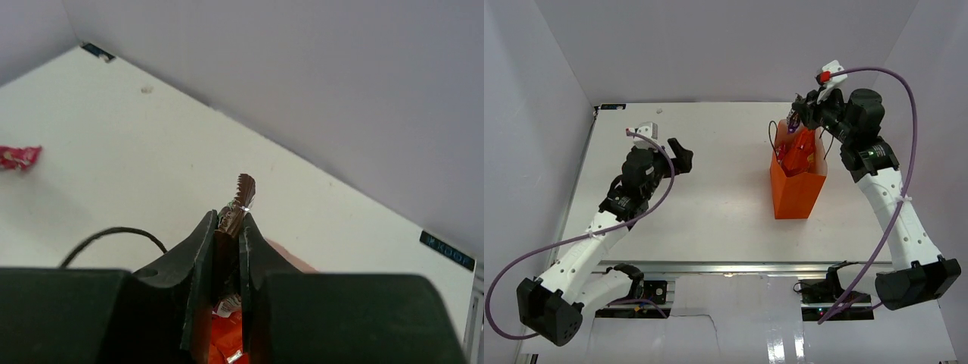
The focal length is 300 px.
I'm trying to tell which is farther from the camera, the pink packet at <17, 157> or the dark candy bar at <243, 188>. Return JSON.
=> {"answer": "pink packet"}
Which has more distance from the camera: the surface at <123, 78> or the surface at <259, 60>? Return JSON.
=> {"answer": "surface at <123, 78>"}
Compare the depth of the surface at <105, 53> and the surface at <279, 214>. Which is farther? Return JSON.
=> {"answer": "surface at <105, 53>"}
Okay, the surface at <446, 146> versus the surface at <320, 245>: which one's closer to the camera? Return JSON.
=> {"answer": "surface at <446, 146>"}
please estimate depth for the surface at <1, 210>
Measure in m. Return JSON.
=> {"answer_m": 0.537}
